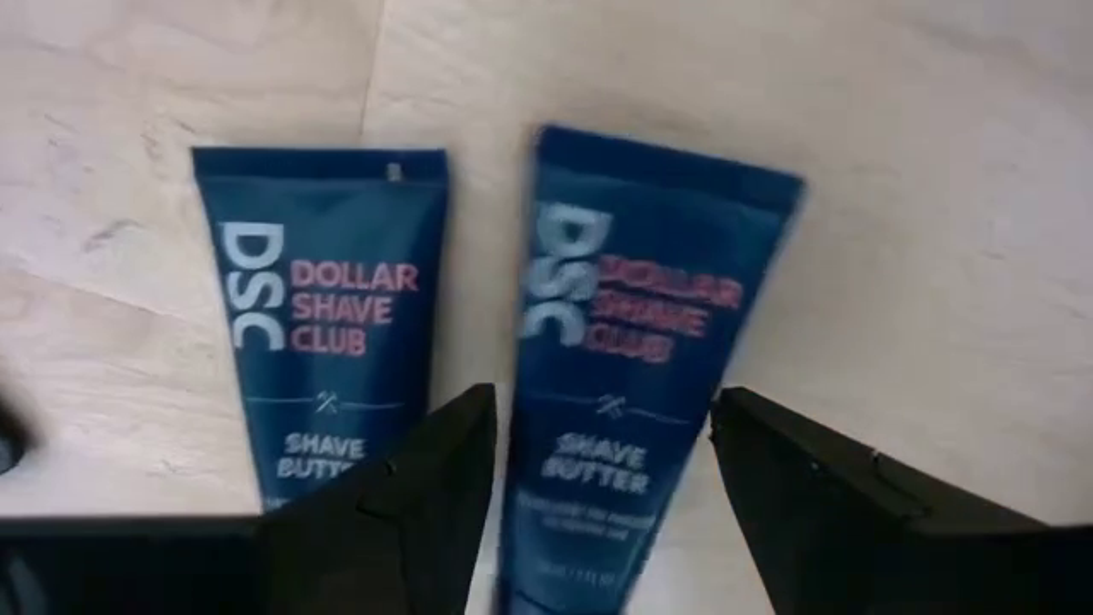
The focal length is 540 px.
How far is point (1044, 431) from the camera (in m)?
0.135
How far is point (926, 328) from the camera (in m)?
0.124
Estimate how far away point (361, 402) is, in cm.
12.0
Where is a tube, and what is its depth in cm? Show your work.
Pixel: (325, 214)
Edge pixels: (229, 329), (431, 329)
Span in the image = 431 − 229 = 202 px
Physical span ≈ 4.3 cm
Distance = focal length × physical span / span in the image = 540 × 4.3 / 202 = 11.5 cm
